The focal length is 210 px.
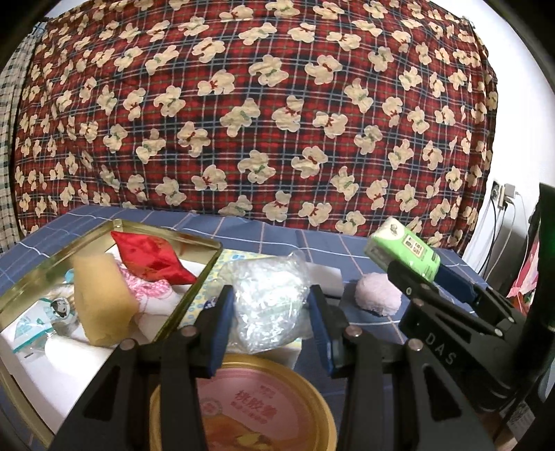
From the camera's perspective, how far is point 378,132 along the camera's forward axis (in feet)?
1.278

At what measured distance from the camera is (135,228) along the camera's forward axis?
0.277 metres

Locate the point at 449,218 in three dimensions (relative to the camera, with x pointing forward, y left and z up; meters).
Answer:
(0.483, -0.552, 0.059)

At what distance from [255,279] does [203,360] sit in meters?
0.061

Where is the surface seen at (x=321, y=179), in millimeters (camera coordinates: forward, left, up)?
(440, -107, 125)

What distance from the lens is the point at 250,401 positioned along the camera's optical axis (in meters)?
0.092

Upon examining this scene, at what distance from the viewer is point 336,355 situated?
6.6 centimetres

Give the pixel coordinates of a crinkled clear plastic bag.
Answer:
[267, 295]

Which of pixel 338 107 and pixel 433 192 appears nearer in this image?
pixel 338 107

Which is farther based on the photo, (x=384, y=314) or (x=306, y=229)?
(x=306, y=229)

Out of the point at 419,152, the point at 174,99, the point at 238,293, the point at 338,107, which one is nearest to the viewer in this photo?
the point at 238,293

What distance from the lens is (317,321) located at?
0.091 metres

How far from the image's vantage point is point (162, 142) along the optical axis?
0.375 metres

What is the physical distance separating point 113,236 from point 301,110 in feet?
1.273

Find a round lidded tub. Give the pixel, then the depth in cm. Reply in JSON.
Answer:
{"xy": [250, 399], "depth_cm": 9.3}

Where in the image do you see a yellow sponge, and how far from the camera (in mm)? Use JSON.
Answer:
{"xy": [101, 298], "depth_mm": 113}

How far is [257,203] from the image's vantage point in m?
0.461

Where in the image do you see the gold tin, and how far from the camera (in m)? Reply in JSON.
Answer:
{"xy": [191, 293], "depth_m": 0.170}

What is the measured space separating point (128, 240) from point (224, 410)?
14.2 centimetres

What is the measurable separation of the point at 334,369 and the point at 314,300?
0.143 ft

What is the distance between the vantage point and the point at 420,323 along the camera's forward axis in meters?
0.081

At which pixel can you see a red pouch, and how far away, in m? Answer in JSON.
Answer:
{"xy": [149, 258], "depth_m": 0.155}
